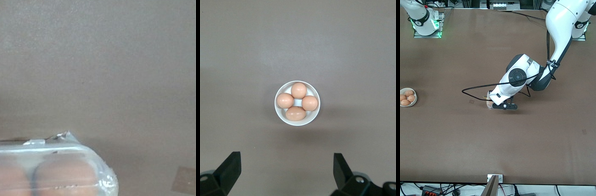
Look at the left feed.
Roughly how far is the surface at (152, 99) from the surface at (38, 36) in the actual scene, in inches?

About 4.1in apart.

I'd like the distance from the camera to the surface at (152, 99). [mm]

277mm from the camera.

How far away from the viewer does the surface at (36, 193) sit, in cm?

Roughly 19.5cm.

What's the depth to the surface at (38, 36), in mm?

Its depth is about 237mm.

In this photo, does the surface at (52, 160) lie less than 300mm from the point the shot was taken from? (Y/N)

Y

